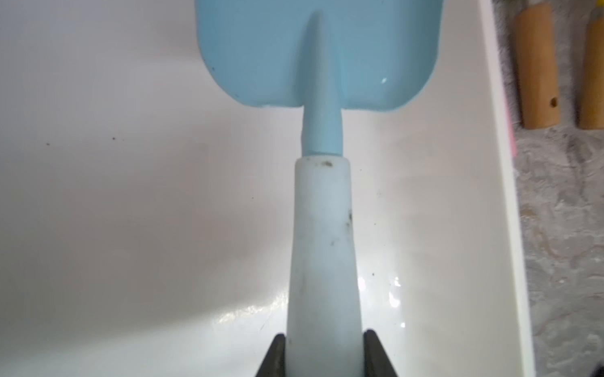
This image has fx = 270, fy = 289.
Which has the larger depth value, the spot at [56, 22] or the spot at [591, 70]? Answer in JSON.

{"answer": "spot at [591, 70]"}

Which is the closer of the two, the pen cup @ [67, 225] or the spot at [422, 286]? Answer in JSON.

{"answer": null}

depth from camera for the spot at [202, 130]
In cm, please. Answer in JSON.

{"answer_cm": 14.4}

